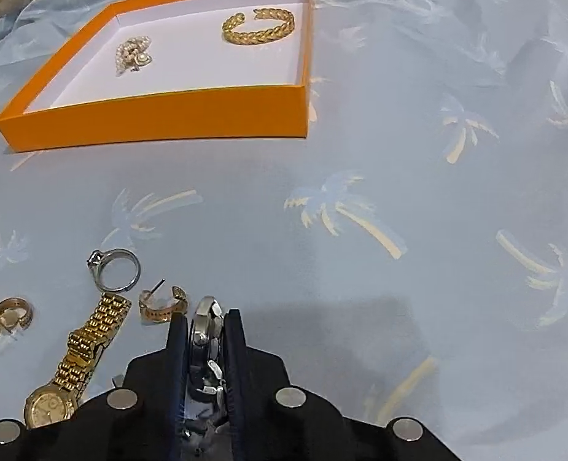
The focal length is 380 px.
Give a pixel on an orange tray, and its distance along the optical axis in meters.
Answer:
[156, 118], 0.188 meters

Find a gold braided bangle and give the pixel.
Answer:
(259,26)

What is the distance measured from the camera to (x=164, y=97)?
0.176 m

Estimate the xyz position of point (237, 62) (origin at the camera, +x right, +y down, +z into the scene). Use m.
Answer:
(-0.029, -0.119, 0.251)

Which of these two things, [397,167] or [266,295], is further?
[397,167]

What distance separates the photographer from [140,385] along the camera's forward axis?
0.263 feet

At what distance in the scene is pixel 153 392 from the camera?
0.256 feet

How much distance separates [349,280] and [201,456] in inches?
3.15

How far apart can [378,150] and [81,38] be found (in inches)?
11.01

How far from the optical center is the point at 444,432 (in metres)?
0.101

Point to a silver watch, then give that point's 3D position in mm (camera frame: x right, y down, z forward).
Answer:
[204,360], at (-23, 40, 110)

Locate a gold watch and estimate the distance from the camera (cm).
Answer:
[73,365], 11.7 cm

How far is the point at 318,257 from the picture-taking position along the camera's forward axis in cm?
14.8

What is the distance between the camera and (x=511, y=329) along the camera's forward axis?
120 millimetres

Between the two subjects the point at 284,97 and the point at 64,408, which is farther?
the point at 284,97

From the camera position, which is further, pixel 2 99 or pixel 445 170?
pixel 2 99

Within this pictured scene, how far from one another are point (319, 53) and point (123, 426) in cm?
25.2

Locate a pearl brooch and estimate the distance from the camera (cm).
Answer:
(132, 54), 27.0 cm

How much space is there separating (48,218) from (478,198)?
21.4cm

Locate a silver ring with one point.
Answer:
[116, 267]

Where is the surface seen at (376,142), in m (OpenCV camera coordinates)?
(0.048, -0.044, 0.186)

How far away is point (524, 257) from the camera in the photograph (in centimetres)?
13.8

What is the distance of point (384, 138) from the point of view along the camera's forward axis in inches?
7.40
